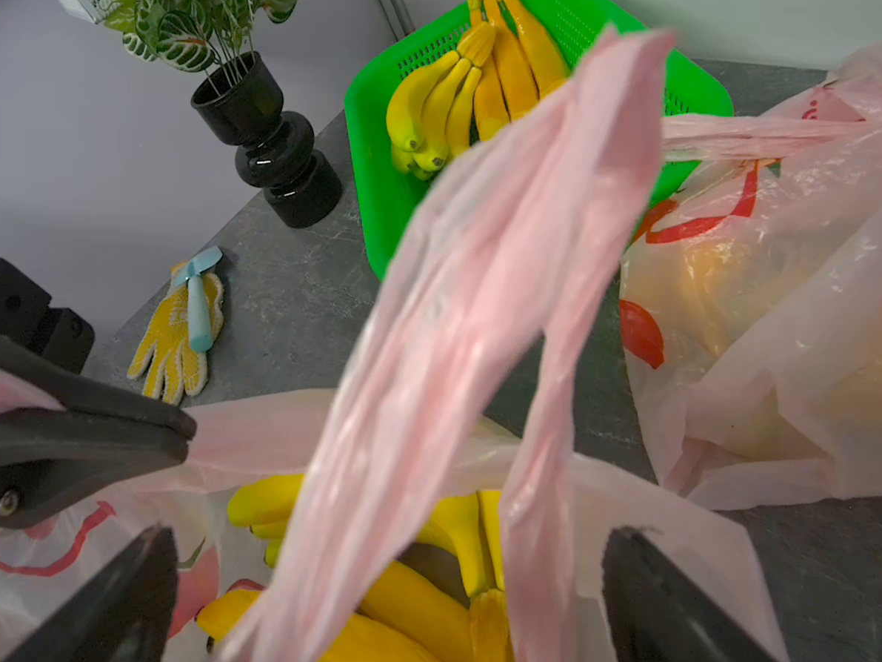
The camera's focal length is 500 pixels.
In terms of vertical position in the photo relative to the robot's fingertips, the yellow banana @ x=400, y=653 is further down.
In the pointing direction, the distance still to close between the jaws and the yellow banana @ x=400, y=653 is 0.081 m.
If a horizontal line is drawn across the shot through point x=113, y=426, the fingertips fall below it.
